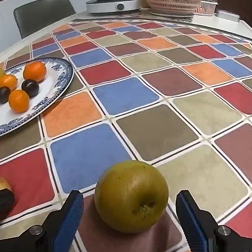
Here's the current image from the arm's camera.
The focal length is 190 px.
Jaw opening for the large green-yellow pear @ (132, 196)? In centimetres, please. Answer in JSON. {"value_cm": 4.6}
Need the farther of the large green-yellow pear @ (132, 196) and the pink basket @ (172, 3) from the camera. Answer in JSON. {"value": "pink basket"}
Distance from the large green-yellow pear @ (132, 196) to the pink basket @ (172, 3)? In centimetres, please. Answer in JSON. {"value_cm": 67.7}
